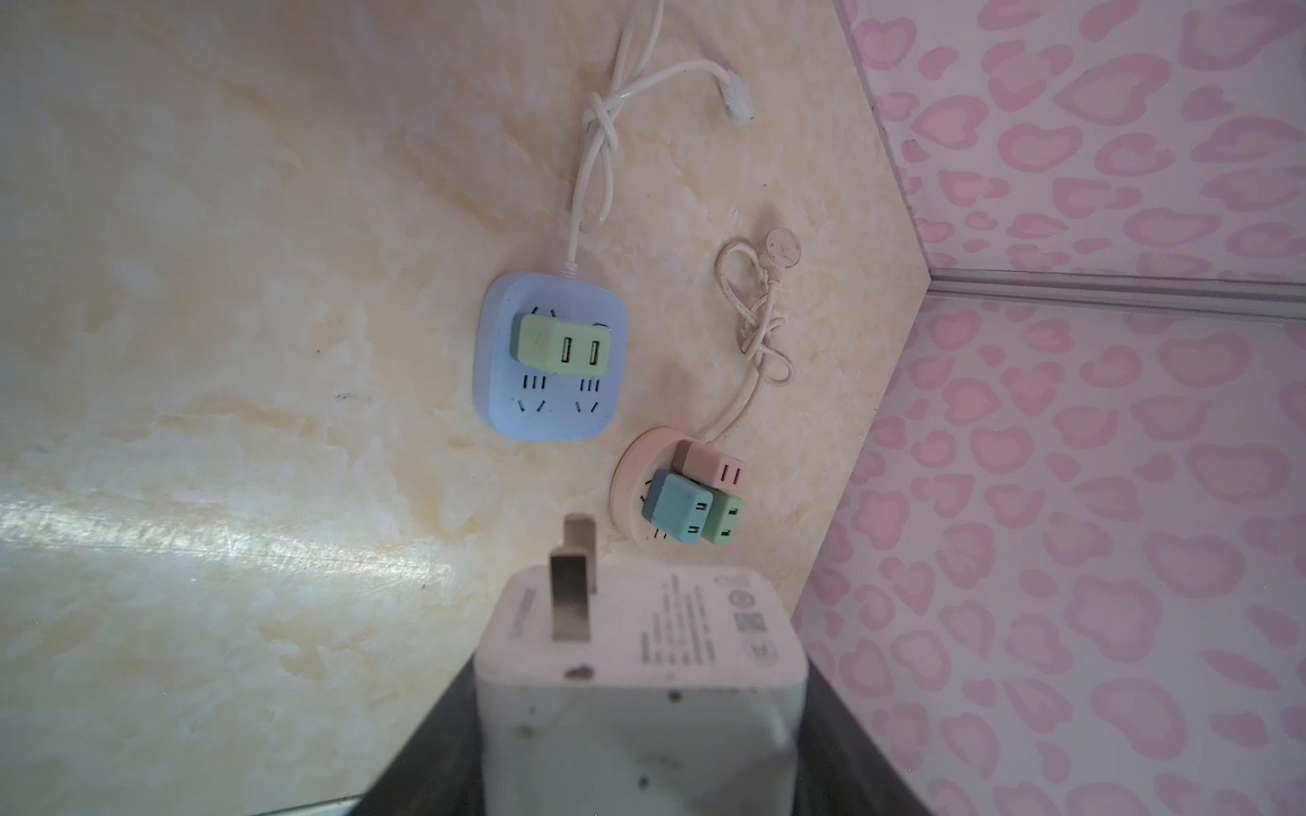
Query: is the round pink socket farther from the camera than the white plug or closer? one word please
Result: farther
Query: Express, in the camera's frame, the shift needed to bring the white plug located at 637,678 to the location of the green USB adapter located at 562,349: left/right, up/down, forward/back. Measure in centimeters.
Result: left: 3.9; up: 6.9; forward: 16.7
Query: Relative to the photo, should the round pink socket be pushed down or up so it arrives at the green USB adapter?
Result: up
